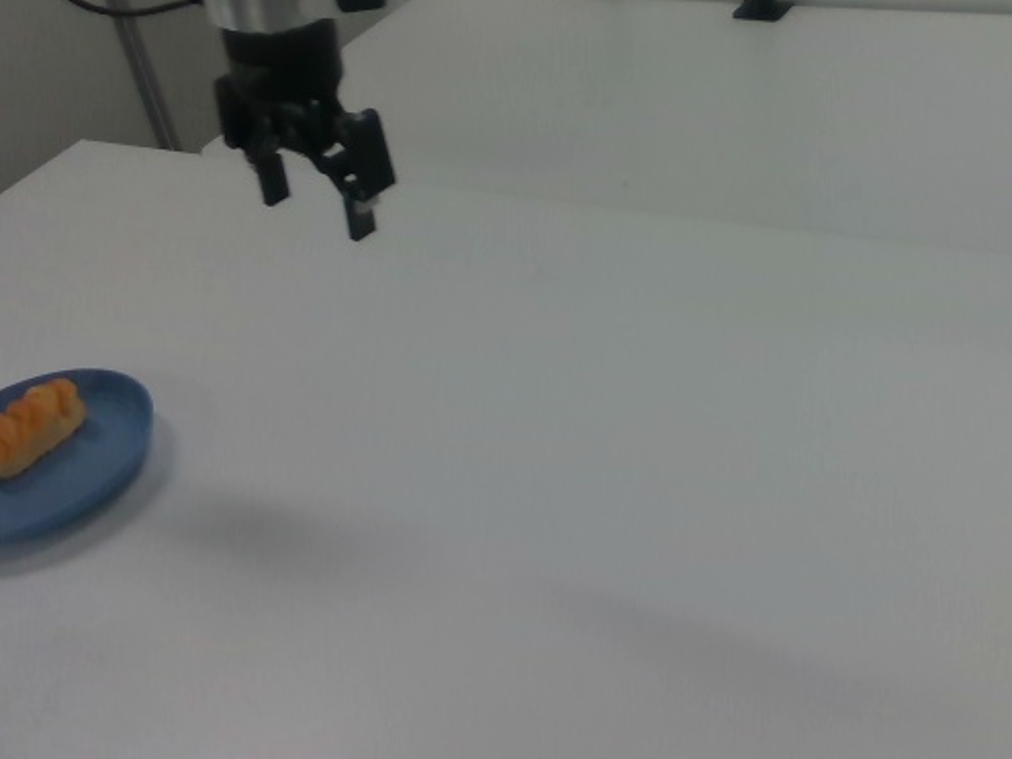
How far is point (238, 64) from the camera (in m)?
0.833
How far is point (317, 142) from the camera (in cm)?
87.1
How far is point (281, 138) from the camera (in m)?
0.894
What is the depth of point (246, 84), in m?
0.838
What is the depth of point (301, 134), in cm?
86.6
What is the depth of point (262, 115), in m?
0.878
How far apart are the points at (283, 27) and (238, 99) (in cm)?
11.3
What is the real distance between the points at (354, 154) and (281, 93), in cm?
6.3
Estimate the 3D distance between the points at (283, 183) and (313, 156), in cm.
9.6
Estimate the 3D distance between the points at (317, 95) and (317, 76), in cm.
1.3
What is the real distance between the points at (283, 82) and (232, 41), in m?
0.042
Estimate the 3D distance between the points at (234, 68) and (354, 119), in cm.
8.7
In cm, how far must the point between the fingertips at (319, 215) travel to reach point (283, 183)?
4.6
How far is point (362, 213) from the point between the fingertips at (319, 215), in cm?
6.2
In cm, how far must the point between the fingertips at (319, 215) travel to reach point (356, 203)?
6.3
